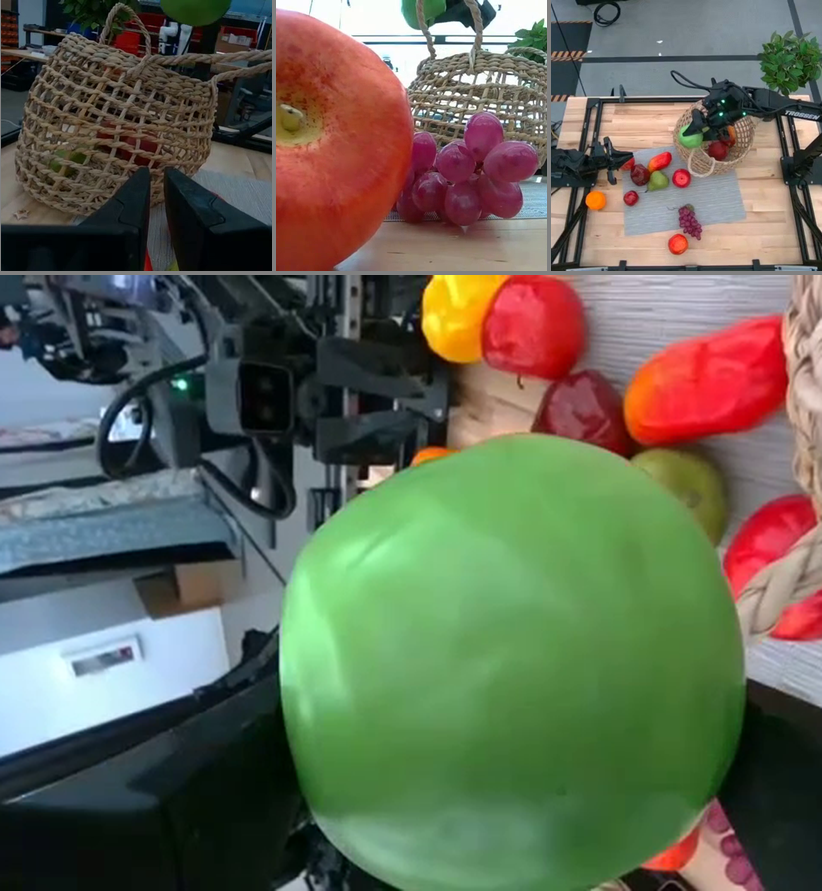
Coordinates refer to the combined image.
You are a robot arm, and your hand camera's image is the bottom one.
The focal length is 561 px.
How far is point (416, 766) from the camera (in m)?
0.074
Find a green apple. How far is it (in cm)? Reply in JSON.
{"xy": [514, 651], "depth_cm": 7.2}
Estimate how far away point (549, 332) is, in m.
0.392
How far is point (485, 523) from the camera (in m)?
0.075
